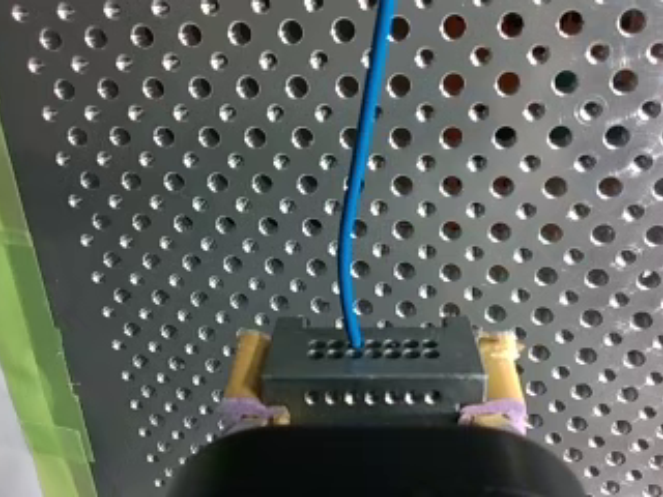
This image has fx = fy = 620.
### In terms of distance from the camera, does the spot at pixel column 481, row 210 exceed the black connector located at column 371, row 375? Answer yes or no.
Yes

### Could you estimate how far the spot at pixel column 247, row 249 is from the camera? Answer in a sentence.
The camera sees the spot at pixel column 247, row 249 at a depth of 282mm.

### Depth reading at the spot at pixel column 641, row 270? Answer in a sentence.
The spot at pixel column 641, row 270 sits 244mm from the camera.

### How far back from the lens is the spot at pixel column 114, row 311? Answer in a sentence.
Relative to the camera, the spot at pixel column 114, row 311 sits at a depth of 316mm.

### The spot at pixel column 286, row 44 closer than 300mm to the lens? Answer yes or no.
Yes

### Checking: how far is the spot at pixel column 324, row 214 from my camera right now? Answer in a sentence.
The estimated depth of the spot at pixel column 324, row 214 from the camera is 264mm.

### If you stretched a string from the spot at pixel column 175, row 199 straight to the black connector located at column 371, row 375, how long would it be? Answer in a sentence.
The direct distance between the spot at pixel column 175, row 199 and the black connector located at column 371, row 375 works out to 186mm.

